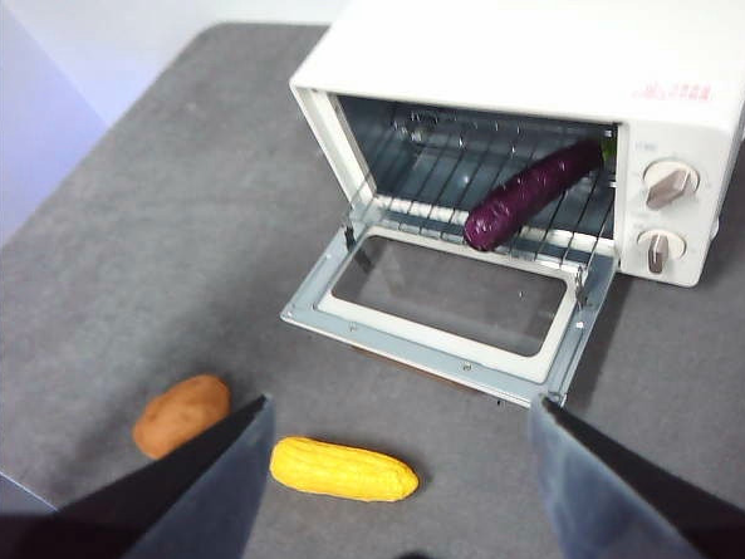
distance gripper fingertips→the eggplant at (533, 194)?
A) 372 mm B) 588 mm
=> A
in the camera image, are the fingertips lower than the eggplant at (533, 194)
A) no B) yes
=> B
